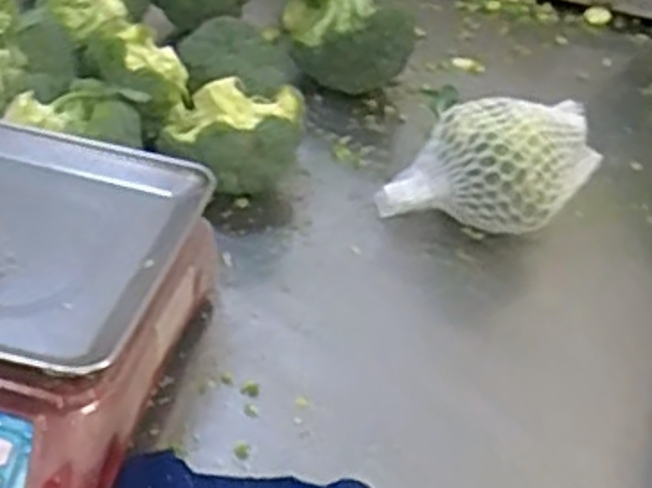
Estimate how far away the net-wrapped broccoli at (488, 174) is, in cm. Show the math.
Opposite edges: (374, 202), (602, 157)
Physical size ~ 20.5 cm
Apparent size = sqrt((602 - 374)**2 + (202 - 157)**2) = 232 px
Focal length ~ 1010 px
Depth = focal length * physical size / apparent size = 1010 * 20.5 / 232 = 89.2 cm
